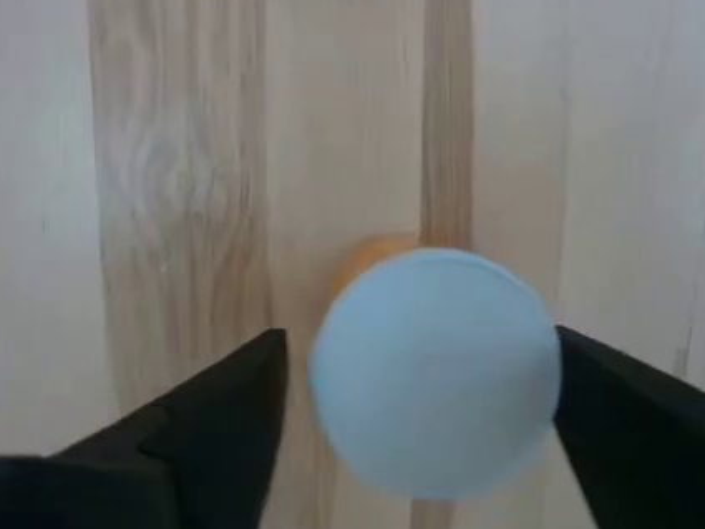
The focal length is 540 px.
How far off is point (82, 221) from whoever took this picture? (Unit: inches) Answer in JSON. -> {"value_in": 5.8}
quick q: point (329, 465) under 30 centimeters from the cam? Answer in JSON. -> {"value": true}
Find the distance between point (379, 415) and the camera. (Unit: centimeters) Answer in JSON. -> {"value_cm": 9.2}
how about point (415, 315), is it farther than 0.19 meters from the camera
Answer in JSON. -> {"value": false}
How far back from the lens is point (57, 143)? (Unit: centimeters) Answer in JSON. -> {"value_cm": 14.4}
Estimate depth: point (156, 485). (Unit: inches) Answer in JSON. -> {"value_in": 2.2}
